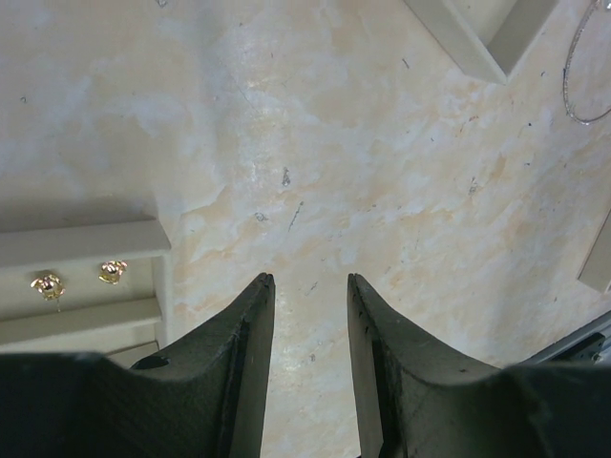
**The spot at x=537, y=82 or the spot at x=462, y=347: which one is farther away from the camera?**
Farther: the spot at x=462, y=347

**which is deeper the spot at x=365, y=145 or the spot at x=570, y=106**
I'd go with the spot at x=570, y=106.

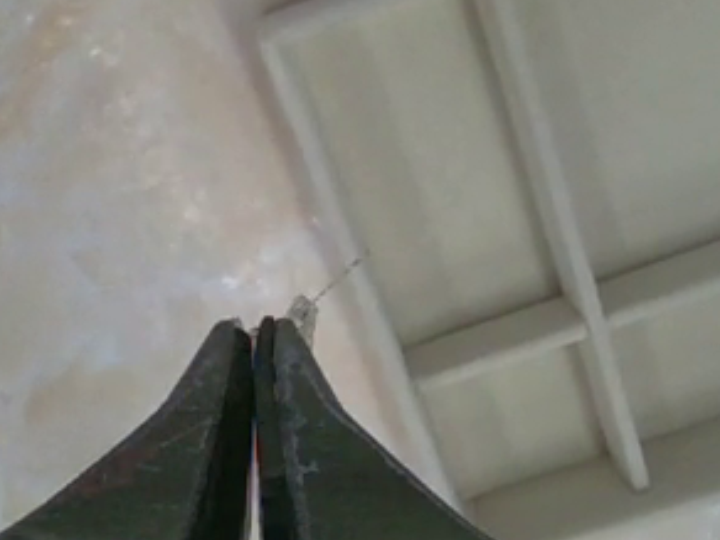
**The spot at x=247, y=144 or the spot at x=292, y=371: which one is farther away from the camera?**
Farther: the spot at x=247, y=144

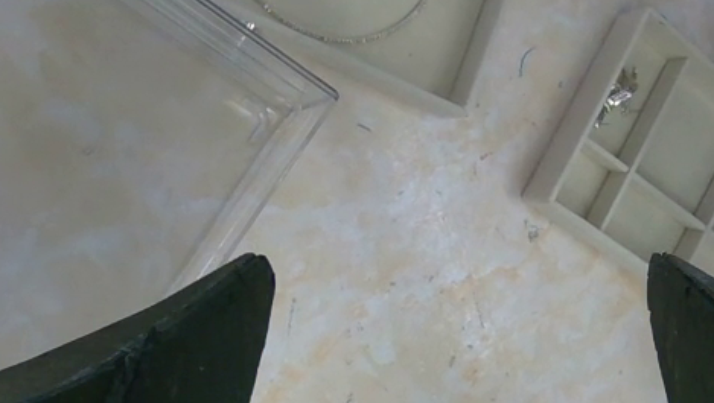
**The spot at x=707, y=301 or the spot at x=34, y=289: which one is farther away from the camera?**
Farther: the spot at x=34, y=289

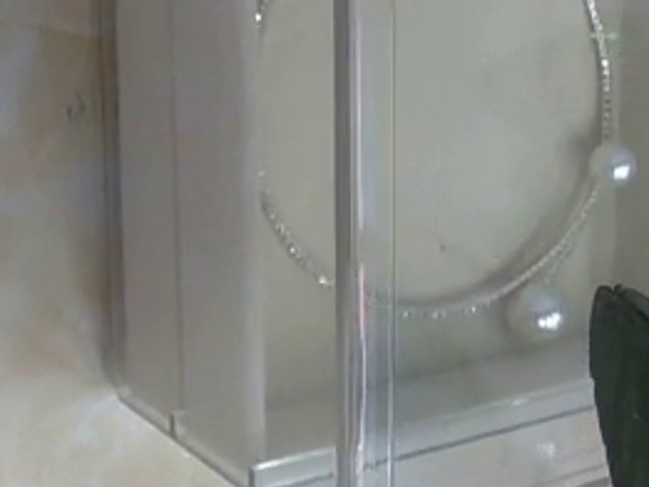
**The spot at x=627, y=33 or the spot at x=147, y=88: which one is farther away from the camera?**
Farther: the spot at x=627, y=33

